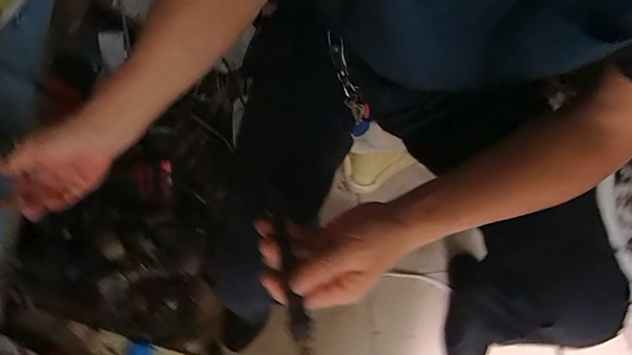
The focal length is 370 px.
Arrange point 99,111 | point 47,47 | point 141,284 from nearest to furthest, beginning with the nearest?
point 99,111 → point 47,47 → point 141,284

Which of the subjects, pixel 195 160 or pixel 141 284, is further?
pixel 195 160

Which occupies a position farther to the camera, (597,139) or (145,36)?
(145,36)

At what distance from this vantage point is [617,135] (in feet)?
1.119

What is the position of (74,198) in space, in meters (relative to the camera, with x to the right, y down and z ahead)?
(-0.328, 0.028, 0.498)

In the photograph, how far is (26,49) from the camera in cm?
55.8

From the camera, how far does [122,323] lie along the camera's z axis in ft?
2.434

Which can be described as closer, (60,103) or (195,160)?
(60,103)

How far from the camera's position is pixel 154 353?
41.3 cm

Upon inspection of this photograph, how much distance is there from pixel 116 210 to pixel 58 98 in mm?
276

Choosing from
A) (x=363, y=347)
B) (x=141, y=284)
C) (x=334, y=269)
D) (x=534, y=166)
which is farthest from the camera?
(x=363, y=347)

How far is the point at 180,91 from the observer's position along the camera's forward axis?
453 millimetres

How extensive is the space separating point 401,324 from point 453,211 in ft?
2.041

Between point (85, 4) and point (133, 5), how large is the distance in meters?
0.104

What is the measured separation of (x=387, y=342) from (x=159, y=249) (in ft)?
1.870

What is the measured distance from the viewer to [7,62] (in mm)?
550

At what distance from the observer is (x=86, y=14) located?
2.503 ft

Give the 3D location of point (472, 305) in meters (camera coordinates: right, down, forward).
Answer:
(0.299, 0.244, 0.702)

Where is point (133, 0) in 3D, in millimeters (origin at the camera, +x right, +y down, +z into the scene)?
(-410, -396, 824)

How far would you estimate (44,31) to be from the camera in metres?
0.563

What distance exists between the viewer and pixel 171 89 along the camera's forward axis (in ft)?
1.466

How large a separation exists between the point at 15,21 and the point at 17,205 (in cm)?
28.8

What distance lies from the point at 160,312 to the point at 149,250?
0.137 m
